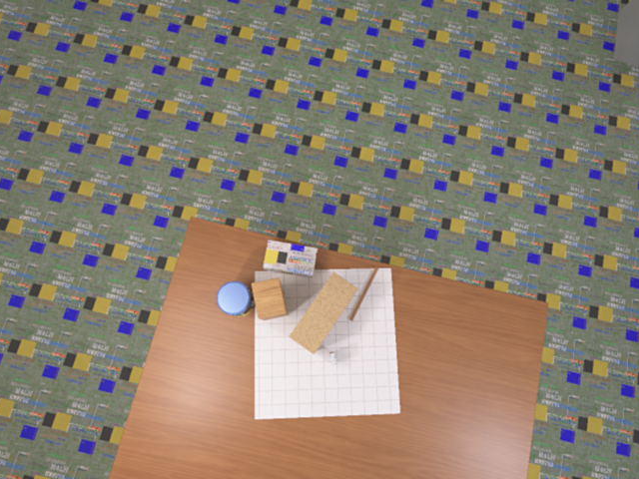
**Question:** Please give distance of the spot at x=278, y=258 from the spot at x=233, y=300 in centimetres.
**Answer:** approximately 15.1 centimetres

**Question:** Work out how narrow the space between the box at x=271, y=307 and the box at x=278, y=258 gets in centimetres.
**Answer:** approximately 2.9 centimetres

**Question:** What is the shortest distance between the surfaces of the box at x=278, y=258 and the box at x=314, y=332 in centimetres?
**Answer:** approximately 3.6 centimetres

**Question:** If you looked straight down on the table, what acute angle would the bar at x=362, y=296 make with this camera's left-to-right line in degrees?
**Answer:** approximately 62°

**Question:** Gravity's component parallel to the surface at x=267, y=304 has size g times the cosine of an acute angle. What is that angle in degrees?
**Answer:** approximately 90°

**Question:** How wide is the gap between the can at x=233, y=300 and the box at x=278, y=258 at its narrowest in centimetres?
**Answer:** approximately 5.8 centimetres

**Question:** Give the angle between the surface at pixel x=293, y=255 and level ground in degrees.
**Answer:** approximately 0°

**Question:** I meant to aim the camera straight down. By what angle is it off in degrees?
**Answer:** approximately 12°

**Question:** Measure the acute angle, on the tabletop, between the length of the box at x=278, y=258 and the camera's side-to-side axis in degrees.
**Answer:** approximately 9°

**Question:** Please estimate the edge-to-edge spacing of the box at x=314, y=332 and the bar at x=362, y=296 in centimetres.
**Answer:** approximately 2.0 centimetres

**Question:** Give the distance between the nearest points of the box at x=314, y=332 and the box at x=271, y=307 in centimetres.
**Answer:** approximately 3.2 centimetres

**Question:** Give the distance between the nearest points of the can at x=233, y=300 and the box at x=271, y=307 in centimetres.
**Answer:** approximately 1.1 centimetres

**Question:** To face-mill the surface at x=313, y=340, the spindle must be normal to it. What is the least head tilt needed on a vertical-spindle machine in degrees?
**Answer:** approximately 0°

